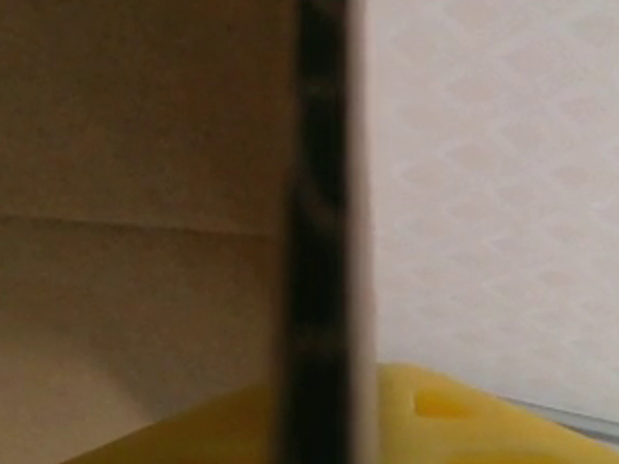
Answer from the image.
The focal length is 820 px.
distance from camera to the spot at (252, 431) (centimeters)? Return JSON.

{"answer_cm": 7.7}

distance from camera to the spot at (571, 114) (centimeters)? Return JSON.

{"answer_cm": 49.1}

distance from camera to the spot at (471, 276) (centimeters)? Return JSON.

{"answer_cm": 67.6}

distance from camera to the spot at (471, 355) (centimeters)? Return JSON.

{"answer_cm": 79.0}

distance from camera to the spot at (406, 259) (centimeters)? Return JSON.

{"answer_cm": 69.0}

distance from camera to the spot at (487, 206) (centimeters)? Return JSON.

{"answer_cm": 59.5}

